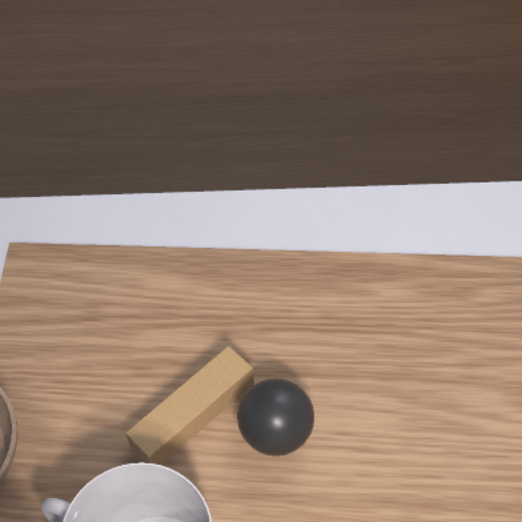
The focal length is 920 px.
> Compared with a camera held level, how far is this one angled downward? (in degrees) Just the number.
56
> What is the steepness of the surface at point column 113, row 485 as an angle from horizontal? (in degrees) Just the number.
89
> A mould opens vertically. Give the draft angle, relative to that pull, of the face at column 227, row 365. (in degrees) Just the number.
90
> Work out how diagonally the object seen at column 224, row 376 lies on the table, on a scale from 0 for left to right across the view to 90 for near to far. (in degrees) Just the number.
44
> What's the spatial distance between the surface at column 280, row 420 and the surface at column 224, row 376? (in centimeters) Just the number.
6.8
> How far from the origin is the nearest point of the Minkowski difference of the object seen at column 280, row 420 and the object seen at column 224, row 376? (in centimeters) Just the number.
1.3
